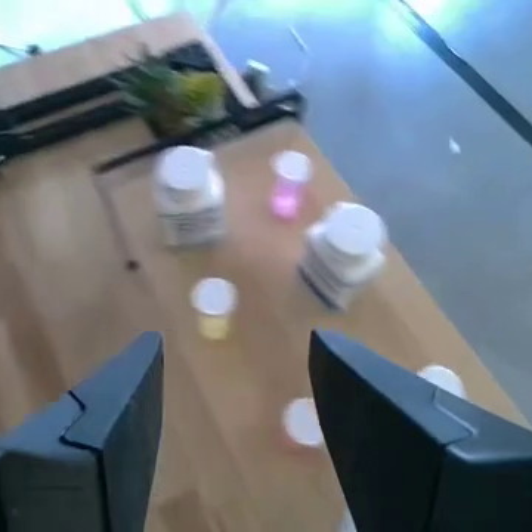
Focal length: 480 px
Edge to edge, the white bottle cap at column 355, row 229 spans 3.9 centimetres.
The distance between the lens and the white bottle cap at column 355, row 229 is 31.2 centimetres.
